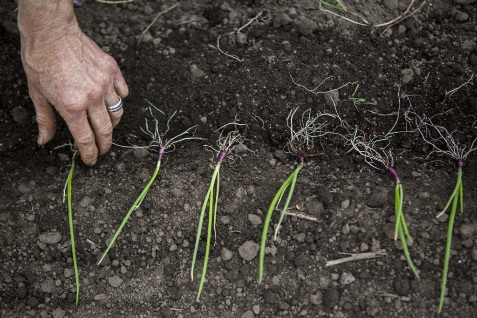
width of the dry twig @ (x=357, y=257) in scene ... 0.7 cm
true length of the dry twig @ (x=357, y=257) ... 6.7 cm
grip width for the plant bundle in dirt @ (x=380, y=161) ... 6.1 cm
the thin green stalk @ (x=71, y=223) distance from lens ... 56.2 cm
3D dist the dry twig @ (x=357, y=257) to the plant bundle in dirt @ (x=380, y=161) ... 11.7 cm
